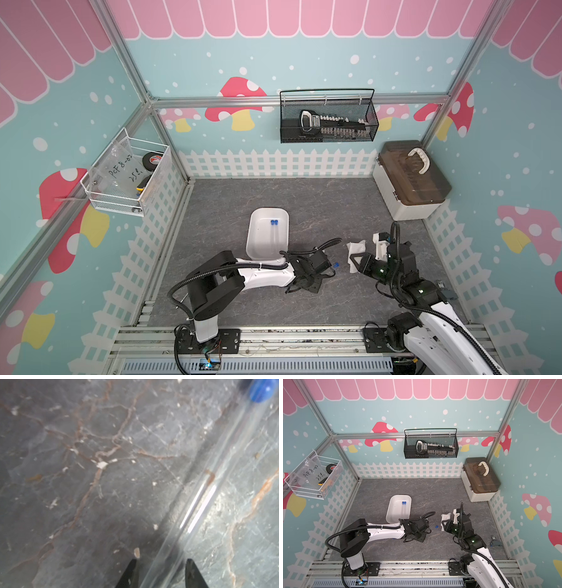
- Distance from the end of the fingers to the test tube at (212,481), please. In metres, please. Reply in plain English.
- Straight-line range from the fingertips to the test tube at (212,481): 0.061 m.
